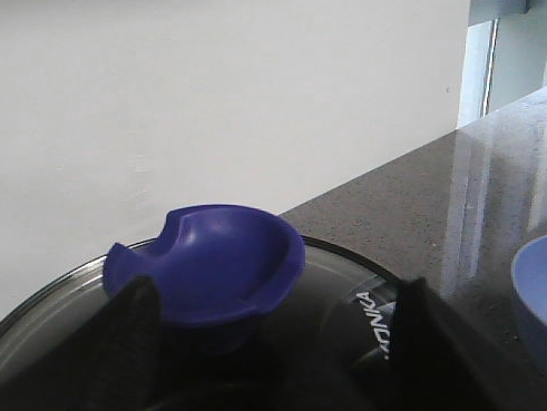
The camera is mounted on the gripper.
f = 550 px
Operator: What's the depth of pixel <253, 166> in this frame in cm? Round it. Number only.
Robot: 53
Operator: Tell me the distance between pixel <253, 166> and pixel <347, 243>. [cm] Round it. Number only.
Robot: 12
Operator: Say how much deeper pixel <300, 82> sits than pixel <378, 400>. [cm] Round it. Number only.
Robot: 36
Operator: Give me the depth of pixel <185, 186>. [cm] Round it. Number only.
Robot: 48
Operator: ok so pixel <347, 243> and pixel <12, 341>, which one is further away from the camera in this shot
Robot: pixel <347, 243>
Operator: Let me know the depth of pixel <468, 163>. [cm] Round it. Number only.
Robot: 69
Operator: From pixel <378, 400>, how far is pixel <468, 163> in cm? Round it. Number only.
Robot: 57
